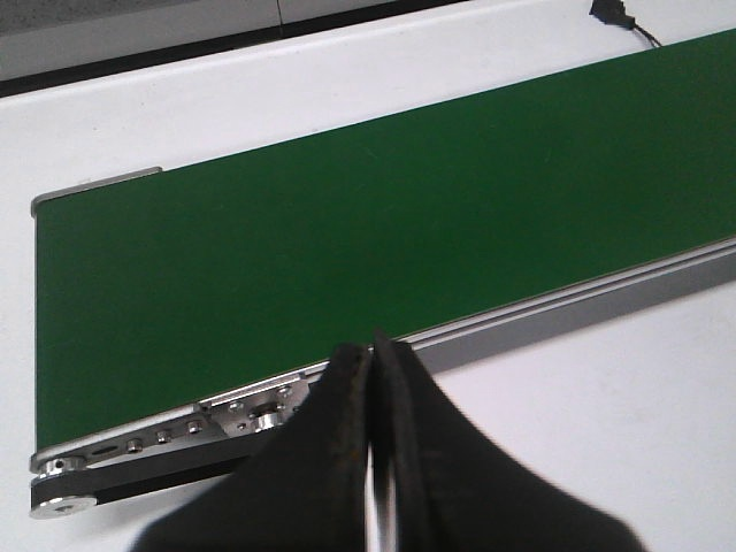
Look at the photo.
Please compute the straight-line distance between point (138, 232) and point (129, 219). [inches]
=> ~0.5 inches
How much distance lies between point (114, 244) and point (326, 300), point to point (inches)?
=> ~5.0 inches
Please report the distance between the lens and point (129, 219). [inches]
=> ~13.0 inches
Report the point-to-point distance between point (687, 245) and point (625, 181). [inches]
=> ~2.0 inches
